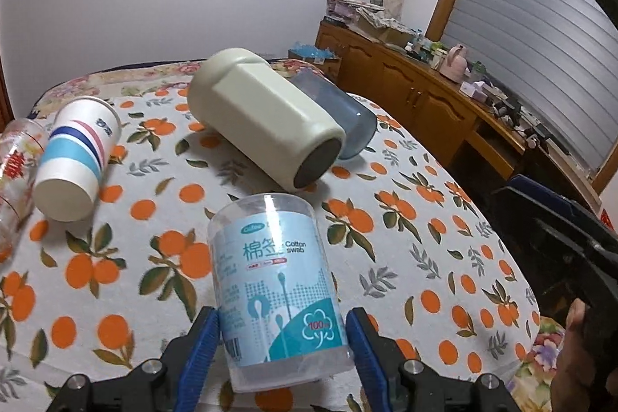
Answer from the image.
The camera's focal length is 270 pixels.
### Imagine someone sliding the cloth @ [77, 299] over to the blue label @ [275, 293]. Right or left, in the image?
Right

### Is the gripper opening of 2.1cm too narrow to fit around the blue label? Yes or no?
Yes

